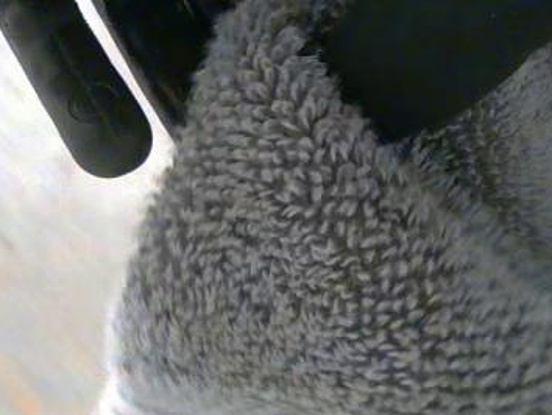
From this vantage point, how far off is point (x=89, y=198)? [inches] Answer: 26.0in
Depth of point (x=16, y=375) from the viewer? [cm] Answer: 59.5cm
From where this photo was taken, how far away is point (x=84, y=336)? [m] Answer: 0.608m
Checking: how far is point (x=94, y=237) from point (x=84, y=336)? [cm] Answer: 10.1cm
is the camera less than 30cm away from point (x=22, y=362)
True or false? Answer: False
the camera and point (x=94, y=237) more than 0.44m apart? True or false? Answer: True
